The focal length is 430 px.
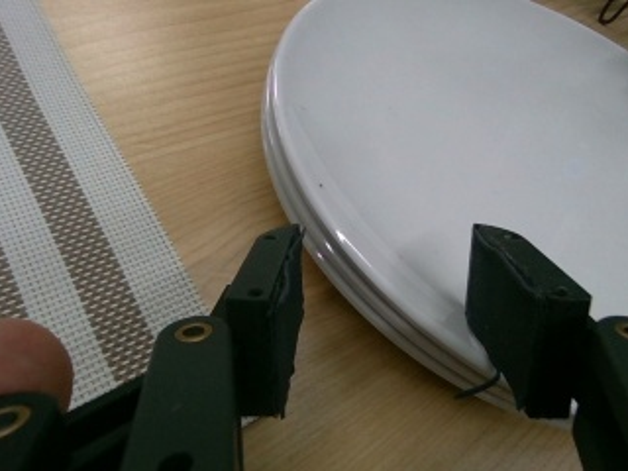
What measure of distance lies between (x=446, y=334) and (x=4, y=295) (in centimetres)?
10.7

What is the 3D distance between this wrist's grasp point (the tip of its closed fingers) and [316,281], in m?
0.025

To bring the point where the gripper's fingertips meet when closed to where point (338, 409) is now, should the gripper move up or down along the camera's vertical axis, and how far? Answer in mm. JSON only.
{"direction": "down", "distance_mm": 38}

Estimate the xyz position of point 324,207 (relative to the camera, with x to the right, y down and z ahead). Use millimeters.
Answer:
(3, -7, 100)

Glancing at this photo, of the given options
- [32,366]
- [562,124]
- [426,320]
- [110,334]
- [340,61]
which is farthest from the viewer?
[562,124]

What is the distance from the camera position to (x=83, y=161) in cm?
13.7

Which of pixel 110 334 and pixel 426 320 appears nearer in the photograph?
pixel 426 320

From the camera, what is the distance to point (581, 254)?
0.149m

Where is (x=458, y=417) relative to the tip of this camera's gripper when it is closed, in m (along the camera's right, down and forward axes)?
(0.021, 0.043, 0.002)

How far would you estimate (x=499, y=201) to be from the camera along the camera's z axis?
15.7cm

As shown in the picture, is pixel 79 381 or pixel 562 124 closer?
pixel 79 381

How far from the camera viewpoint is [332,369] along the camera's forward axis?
116 mm

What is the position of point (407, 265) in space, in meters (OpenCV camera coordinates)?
(0.024, 0.008, 0.105)

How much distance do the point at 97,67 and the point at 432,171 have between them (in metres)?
0.129

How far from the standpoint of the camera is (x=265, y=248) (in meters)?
0.086

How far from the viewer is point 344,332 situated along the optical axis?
0.122 m

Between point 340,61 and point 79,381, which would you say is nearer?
point 79,381

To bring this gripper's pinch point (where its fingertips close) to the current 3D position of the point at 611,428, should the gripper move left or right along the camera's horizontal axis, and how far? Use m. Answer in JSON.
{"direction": "right", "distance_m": 0.024}

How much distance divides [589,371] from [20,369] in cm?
8.5

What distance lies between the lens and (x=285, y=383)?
0.253 feet

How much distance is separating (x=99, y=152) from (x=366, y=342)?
102 mm

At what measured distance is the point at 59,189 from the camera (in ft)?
0.427

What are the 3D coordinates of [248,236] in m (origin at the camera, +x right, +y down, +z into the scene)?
(-0.020, 0.000, 0.134)

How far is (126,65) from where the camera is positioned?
0.542 ft

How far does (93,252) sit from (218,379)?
0.080 metres

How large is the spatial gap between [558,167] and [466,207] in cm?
5.9

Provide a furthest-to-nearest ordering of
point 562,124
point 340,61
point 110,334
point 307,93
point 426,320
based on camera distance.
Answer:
point 562,124 → point 340,61 → point 307,93 → point 110,334 → point 426,320
